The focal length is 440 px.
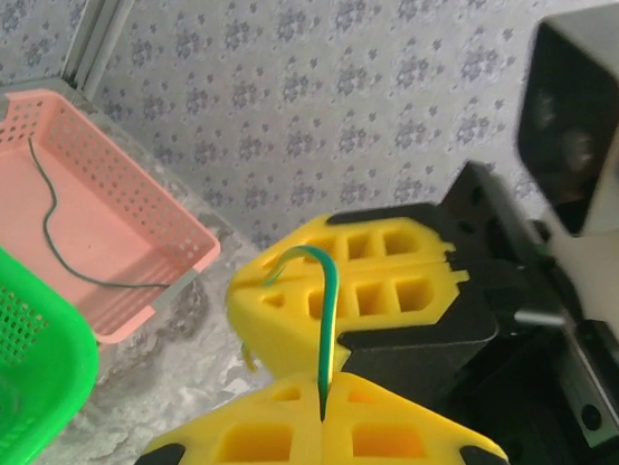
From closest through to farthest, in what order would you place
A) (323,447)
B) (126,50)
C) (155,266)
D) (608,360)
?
(323,447) < (608,360) < (155,266) < (126,50)

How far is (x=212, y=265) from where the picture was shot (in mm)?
647

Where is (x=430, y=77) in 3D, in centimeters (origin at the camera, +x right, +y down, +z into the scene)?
(16.7, -21.3, 60.0)

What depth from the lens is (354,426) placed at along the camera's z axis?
0.229 ft

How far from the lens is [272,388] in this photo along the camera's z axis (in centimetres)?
8.3

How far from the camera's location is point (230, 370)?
0.550 metres

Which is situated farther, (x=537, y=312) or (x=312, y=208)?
(x=312, y=208)

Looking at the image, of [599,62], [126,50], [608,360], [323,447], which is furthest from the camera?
[126,50]

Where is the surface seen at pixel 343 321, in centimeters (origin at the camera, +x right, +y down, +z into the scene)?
(0.9, 2.3, 11.3)

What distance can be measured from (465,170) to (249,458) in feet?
0.408

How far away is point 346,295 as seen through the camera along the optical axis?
11.9cm

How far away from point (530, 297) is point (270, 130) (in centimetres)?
62.6

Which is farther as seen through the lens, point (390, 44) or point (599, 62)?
point (390, 44)

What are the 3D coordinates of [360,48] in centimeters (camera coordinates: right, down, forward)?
(7.1, -25.6, 61.1)

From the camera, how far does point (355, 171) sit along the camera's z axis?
69.2 centimetres

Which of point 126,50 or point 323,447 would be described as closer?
point 323,447

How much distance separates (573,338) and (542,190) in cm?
4.1

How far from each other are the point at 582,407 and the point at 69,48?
81.9cm

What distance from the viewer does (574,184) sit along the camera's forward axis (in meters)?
0.105

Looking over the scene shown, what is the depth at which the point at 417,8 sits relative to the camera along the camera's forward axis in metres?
0.568

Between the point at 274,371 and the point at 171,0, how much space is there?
27.22 inches

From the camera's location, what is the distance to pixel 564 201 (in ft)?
0.359

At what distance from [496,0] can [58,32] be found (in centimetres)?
62.1
